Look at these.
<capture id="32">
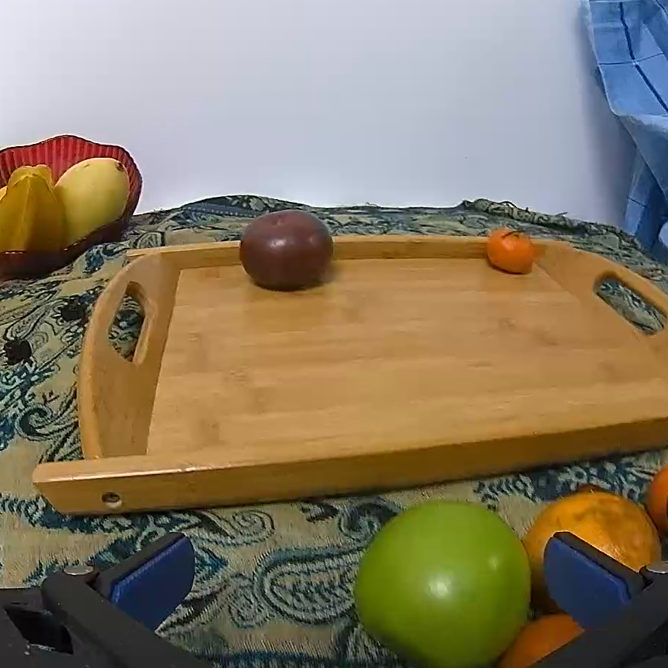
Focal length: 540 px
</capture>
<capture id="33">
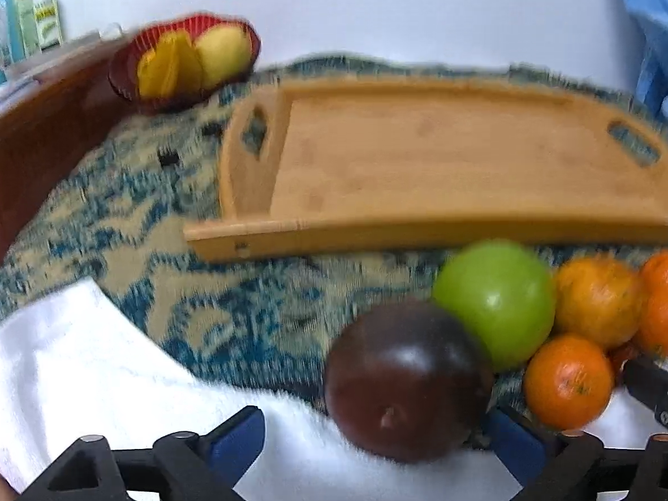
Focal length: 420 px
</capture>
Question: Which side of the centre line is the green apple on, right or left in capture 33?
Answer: Right.

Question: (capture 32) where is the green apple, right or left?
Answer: Right.

